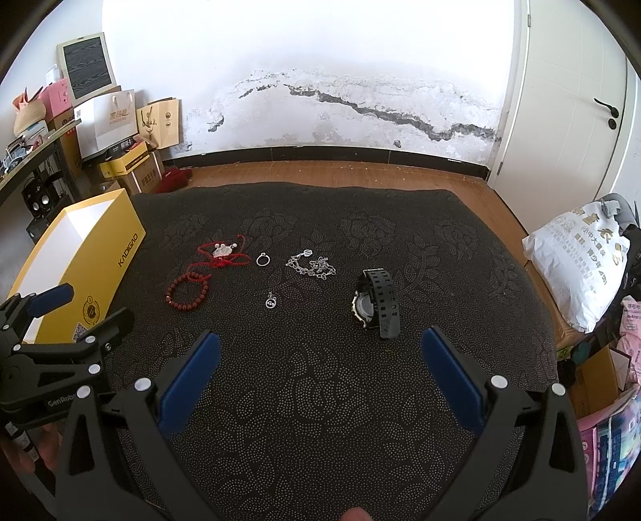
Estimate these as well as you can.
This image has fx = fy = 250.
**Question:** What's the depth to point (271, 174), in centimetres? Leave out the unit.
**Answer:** 143.5

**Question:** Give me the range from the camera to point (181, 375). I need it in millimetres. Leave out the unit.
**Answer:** 70

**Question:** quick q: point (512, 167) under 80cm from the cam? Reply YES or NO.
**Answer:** NO

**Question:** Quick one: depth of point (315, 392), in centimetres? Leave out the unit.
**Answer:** 22.2

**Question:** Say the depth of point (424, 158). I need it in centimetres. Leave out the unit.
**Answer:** 148.2

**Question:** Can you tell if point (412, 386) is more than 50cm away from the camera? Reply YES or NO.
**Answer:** NO

